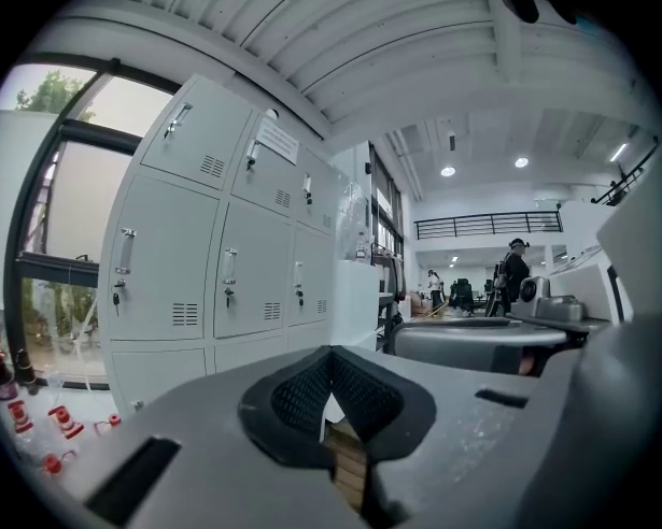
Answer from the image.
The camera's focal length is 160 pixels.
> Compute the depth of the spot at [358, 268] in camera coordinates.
0.982 m
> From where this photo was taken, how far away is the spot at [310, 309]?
0.731 m
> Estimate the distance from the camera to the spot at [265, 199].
0.562 m
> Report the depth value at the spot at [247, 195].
0.503 m
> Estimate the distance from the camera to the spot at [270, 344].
0.552 m
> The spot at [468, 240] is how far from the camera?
4.863 m
